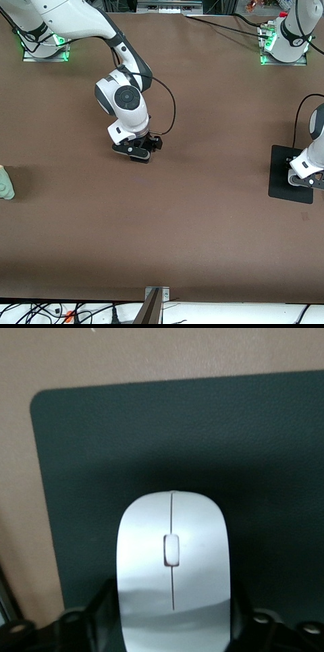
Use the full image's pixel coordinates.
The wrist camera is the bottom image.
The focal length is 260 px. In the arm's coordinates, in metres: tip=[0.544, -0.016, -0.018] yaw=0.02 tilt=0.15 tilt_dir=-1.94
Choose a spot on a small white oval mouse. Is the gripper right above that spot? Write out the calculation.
Small white oval mouse: pixel (173, 570)
Where the gripper would land: (174, 591)
Error right in the picture: about 0.005 m
Error up in the picture: about 0.033 m
Picture right, in the arm's axes = (cos(yaw), sin(yaw)) = (cos(0.02), sin(0.02)) = (1.000, 0.020)
Picture up, in the arm's axes = (-sin(yaw), cos(yaw)) = (-0.020, 1.000)
Move = error right * picture right + error up * picture up = 0.005 * (1.000, 0.020) + 0.033 * (-0.020, 1.000) = (0.004, 0.033) m
Goal = tip + move = (0.544, -0.016) + (0.004, 0.033) = (0.548, 0.017) m
Distance to move = sqrt(0.004^2 + 0.033^2) = 0.033 m
Lined up (within 0.02 m)? 0.033 >= 0.02, so no
